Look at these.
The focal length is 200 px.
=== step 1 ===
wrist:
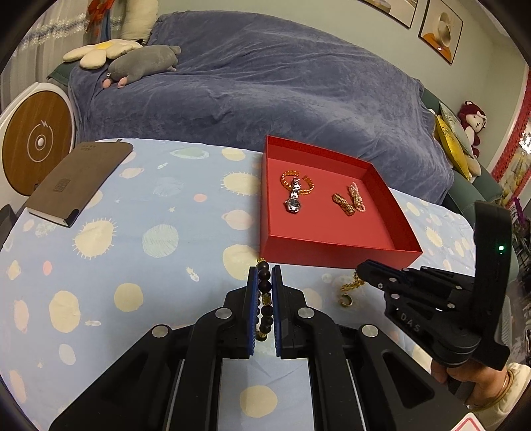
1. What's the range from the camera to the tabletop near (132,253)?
I'd estimate 20.1 centimeters.
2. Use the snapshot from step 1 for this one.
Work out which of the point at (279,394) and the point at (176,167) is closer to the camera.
That would be the point at (279,394).
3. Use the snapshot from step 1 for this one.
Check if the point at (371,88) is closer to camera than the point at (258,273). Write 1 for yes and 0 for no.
0
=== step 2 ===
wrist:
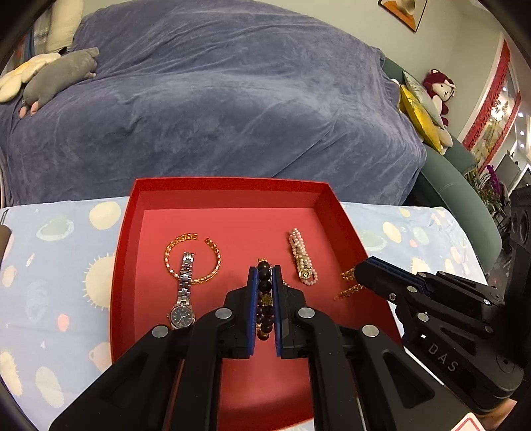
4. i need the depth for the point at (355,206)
I'd estimate 33.2 centimeters.
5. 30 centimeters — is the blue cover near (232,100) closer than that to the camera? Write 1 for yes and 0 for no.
0
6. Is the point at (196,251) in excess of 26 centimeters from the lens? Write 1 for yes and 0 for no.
0
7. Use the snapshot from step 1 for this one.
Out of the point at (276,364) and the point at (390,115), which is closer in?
The point at (276,364) is nearer the lens.
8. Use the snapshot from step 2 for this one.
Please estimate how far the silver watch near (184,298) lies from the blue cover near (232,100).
59.2 centimeters or so.
